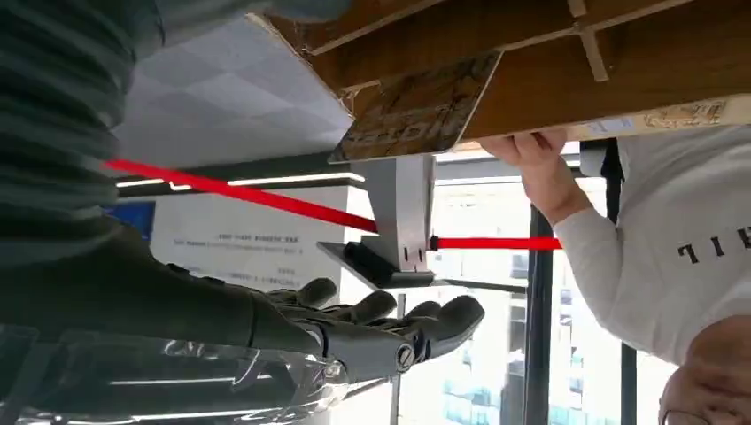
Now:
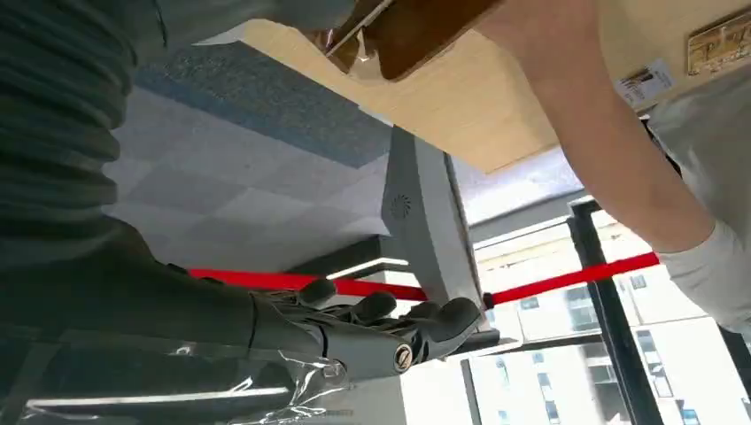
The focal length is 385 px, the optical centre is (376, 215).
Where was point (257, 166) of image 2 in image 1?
[239, 53]
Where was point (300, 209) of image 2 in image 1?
[278, 107]
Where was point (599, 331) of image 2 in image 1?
[526, 285]
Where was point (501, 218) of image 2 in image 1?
[474, 160]
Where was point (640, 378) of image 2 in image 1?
[547, 327]
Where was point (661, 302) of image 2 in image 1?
hidden
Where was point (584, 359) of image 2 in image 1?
[509, 300]
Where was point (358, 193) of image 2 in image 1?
[339, 105]
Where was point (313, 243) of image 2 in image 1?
[285, 142]
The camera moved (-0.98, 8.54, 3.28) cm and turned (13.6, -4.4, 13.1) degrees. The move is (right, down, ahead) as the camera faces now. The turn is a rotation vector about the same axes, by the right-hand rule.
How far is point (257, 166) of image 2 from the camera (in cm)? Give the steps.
Same point in image 1: (239, 53)
Lens distortion: small
With the camera's turn undone = (239, 53) rotated by (-13.6, 4.4, -13.1) degrees = (258, 183)
Shift in y = 183 - 166 = 17 px
Pixels from centre = 183 - 215 = -32 px
Depth = (focal length * move down - pixels from centre * move ahead) / shift = (385 * 8.54 - (-32) * 3.28) / 17 = (3287.9 - (-104.96)) / 17 = 3392.86 / 17 = 199.6 cm
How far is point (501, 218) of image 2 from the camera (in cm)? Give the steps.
Same point in image 1: (474, 160)
Lens distortion: small
With the camera's turn undone = (474, 160) rotated by (-13.6, 4.4, -13.1) degrees = (500, 226)
Shift in y = 226 - 218 = 8 px, too small to triangulate
Estimated depth ≈ 361.5 cm
